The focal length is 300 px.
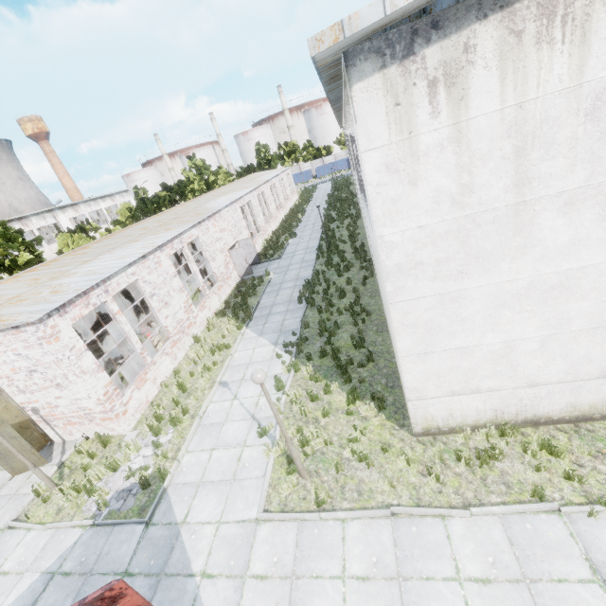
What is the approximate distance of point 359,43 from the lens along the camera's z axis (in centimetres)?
409

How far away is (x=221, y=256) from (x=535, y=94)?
61.2ft

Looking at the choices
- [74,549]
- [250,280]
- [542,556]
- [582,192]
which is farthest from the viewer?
[250,280]

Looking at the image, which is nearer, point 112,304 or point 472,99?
point 472,99

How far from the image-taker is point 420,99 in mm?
4305

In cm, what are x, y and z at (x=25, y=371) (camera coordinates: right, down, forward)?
(-911, 225, 993)

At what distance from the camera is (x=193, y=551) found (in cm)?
678

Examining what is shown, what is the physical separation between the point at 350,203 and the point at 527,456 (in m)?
31.8

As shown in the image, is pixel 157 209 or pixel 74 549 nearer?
pixel 74 549

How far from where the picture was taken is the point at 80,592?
672 cm

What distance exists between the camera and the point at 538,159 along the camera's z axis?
449 centimetres

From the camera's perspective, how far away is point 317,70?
455cm

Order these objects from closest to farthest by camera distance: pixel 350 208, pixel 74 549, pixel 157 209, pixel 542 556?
pixel 542 556
pixel 74 549
pixel 350 208
pixel 157 209

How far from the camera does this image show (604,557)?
4.85m

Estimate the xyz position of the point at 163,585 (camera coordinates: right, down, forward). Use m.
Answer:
(-2.93, 5.94, 6.36)

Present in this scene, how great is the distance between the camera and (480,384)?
660 cm

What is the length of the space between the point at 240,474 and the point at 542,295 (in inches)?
318

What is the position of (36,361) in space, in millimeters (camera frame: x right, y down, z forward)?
(-8467, 1850, 9625)

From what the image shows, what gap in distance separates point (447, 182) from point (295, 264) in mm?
17287

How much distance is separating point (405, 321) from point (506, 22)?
4.53m

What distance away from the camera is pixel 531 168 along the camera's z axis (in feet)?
14.9

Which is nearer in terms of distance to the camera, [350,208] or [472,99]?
[472,99]

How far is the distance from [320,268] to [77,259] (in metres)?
13.1
